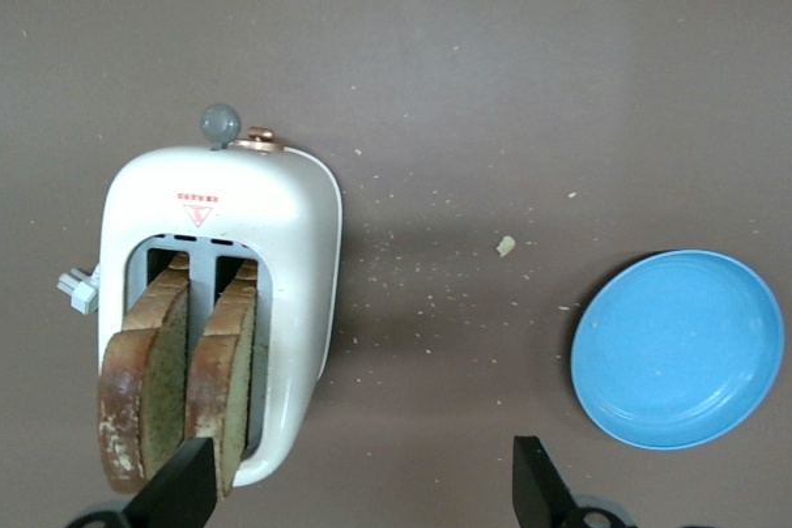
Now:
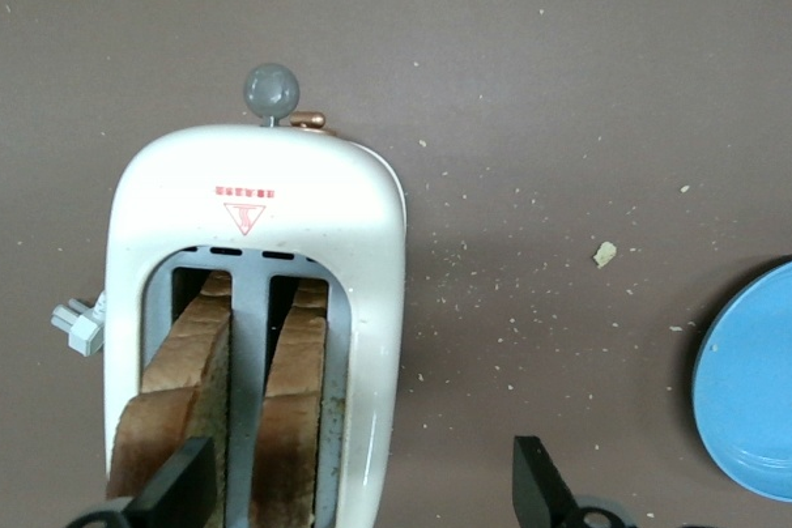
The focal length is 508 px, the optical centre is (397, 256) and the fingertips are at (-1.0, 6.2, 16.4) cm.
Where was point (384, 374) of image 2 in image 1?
[299, 329]
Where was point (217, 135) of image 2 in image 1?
[179, 156]
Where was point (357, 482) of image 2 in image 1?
[278, 406]
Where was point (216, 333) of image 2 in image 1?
[175, 295]
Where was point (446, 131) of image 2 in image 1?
[377, 142]
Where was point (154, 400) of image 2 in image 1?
[129, 334]
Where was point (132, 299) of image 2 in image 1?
[119, 270]
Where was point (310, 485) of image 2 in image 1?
[226, 389]
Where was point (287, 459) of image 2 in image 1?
[211, 372]
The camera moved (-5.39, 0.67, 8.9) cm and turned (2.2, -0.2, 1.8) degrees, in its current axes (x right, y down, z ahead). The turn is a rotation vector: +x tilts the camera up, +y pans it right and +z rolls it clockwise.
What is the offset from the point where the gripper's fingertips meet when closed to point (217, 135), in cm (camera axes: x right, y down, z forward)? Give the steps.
In image 1: (179, 156)
Lens distortion: small
Corrected for the turn = (179, 156) rotated by (-2.2, 0.2, -1.8) degrees = (180, 183)
Parallax in y = 183 - 135 = 48 px
Pixels from centre = 183 - 256 = -73 px
Depth = (focal length * move down - pixels from centre * move ahead) / parallax = (508 * 0.67 - (-73) * 8.9) / 48 = (340.36 - (-649.7)) / 48 = 990.06 / 48 = 20.6 cm
Right of the camera = (x - centre x) * depth / focal length = (217 - 397) * 20.6 / 508 = -7.3 cm
Down from the camera = (y - centre y) * depth / focal length = (135 - 256) * 20.6 / 508 = -4.9 cm
From the fingertips = (right, down, depth) - fingertips = (-7.3, -4.9, 20.6) - (-1.0, 6.2, 16.4) = (-6.3, -11.1, 4.2) cm
Would the fingertips close on that exact spot? no
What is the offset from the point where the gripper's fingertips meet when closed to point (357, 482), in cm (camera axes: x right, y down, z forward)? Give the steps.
In image 1: (278, 406)
Lens distortion: small
Corrected for the turn = (278, 406) rotated by (-2.2, 0.2, -1.8) degrees = (284, 431)
Parallax in x = 284 - 357 = -73 px
Pixels from centre = 284 - 397 = -113 px
Depth = (focal length * move right - pixels from centre * move ahead) / parallax = (508 * (-5.39) - (-113) * 8.9) / (-73) = (-2738.12 - (-1005.7)) / (-73) = -1732.42 / (-73) = 23.7 cm
Right of the camera = (x - centre x) * depth / focal length = (357 - 397) * 23.7 / 508 = -1.9 cm
Down from the camera = (y - centre y) * depth / focal length = (482 - 256) * 23.7 / 508 = 10.5 cm
From the fingertips = (right, down, depth) - fingertips = (-1.9, 10.5, 23.7) - (-1.0, 6.2, 16.4) = (-0.9, 4.3, 7.3) cm
Would the fingertips close on that exact spot? no
